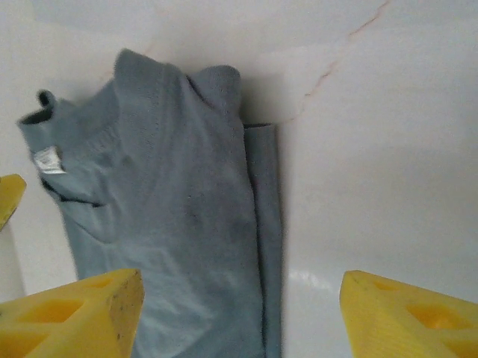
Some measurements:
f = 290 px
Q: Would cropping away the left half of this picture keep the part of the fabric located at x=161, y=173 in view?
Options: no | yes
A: no
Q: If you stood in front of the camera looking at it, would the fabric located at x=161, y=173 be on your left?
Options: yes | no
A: no
